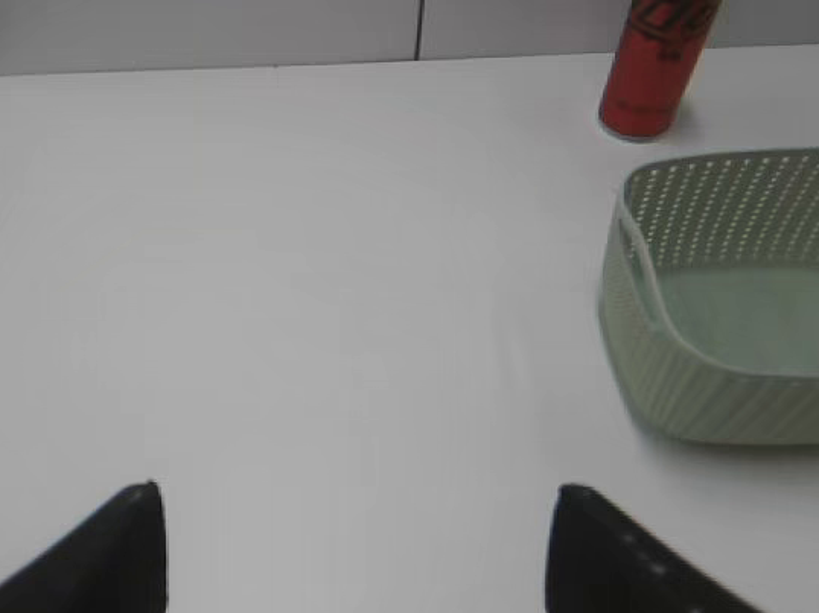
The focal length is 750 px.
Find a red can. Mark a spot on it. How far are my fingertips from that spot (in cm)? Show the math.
Where the fingertips would meet: pixel (353, 537), depth ~ 12.0 cm
Red can: pixel (652, 69), depth ~ 57.4 cm
Forward = object depth - fingertip depth = 57.4 - 12.0 = 45.4 cm
Right of the fingertips ~ 23.5 cm
Down from the fingertips ~ -23.8 cm
Straight-line distance = sqrt(forward**2 + right**2 + down**2) = sqrt(45.4**2 + 23.5**2 + (-23.8)**2) = 56.4 cm
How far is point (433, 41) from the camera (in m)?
0.675
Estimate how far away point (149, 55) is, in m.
0.663
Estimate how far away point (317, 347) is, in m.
0.479
